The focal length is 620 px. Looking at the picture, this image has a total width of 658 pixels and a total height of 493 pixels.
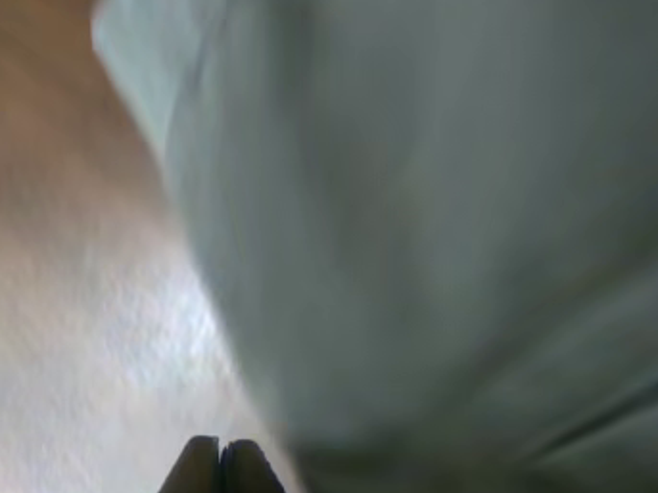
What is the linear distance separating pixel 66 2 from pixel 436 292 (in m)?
0.13

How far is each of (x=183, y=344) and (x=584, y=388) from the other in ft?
0.29

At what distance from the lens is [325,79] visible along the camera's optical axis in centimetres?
11.6

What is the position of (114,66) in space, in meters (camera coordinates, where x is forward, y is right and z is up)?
(0.154, -0.055, 0.047)

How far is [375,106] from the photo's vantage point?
0.11m

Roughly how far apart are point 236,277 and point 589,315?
70mm

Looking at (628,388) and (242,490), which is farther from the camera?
(628,388)

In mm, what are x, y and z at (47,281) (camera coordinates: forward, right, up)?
(189, -91, -11)

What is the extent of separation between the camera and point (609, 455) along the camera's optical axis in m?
0.10

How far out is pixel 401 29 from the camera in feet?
0.35

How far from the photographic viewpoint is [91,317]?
0.573ft

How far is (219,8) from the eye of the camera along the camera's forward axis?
128 millimetres

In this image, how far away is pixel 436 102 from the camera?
104 millimetres

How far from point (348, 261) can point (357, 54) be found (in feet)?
0.12

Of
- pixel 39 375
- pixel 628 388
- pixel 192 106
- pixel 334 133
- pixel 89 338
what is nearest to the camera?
pixel 628 388

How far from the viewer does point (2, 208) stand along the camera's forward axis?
0.664 feet

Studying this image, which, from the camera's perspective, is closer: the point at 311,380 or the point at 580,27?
the point at 580,27

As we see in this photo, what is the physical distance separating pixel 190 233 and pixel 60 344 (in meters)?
0.08

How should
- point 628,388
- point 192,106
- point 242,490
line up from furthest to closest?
1. point 192,106
2. point 628,388
3. point 242,490

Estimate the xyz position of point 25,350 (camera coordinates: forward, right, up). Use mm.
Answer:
(203, -105, -36)

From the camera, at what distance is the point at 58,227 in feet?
0.59

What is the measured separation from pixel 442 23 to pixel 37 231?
0.14 meters

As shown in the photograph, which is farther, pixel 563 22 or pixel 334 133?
pixel 334 133
